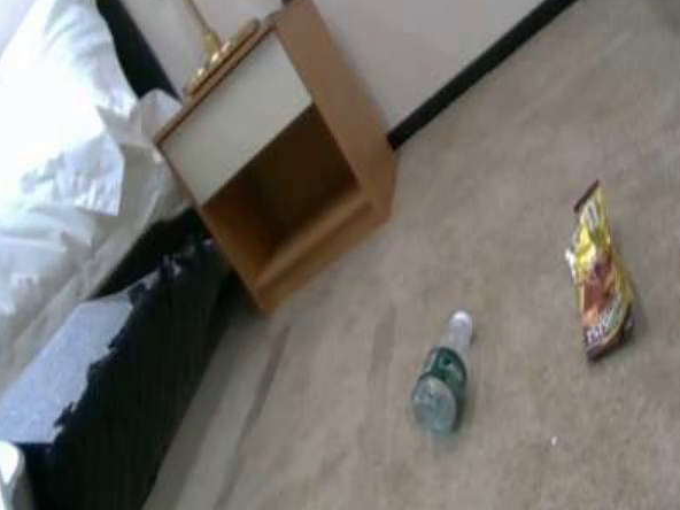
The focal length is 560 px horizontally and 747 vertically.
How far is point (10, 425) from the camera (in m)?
0.072
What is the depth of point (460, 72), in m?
1.647
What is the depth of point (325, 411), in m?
0.976
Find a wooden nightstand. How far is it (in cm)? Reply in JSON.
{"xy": [309, 137], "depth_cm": 164.2}
